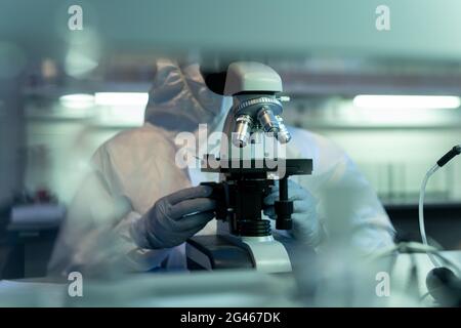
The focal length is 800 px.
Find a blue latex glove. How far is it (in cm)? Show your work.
Location: (176, 217)
Edges: (138, 243), (212, 190)
Apparent span = sqrt((212 - 138)^2 + (243 - 190)^2) = 91 px
Real span ≈ 16.0 cm
Depth = focal length * real span / apparent span = 800 * 16.0 / 91 = 140.7 cm
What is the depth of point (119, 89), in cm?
153.5
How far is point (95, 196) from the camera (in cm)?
162.9
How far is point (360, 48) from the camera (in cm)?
149.1
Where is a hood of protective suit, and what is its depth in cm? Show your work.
Location: (181, 97)
Edges: (155, 78), (214, 123)
Apparent span = sqrt((214 - 155)^2 + (123 - 78)^2) = 74 px
Real span ≈ 15.5 cm
Depth = focal length * real span / apparent span = 800 * 15.5 / 74 = 167.6 cm
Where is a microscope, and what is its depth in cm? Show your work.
Location: (247, 174)
Edges: (241, 267), (255, 64)
Apparent span = sqrt((255 - 241)^2 + (267 - 64)^2) = 203 px
Real span ≈ 32.2 cm
Depth = focal length * real span / apparent span = 800 * 32.2 / 203 = 126.9 cm
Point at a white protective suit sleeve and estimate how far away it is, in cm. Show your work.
Location: (121, 206)
Edges: (87, 271), (160, 128)
Apparent span = sqrt((160 - 87)^2 + (271 - 128)^2) = 161 px
Real span ≈ 32.7 cm
Depth = focal length * real span / apparent span = 800 * 32.7 / 161 = 162.5 cm
